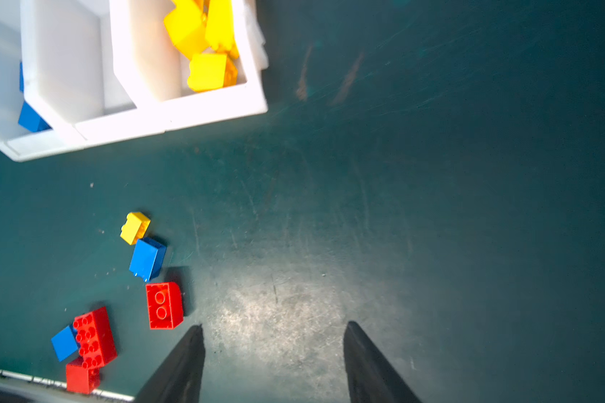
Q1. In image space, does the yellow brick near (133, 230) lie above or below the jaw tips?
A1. above

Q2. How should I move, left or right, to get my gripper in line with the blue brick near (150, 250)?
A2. left

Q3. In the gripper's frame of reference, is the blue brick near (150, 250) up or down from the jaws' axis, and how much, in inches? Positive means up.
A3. -3.5

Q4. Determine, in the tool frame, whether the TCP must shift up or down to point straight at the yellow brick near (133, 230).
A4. down

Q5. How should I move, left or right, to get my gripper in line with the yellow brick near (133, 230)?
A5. left

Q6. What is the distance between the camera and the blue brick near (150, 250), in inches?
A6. 11.2

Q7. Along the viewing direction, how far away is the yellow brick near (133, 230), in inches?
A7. 11.5

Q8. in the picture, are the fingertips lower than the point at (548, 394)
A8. no

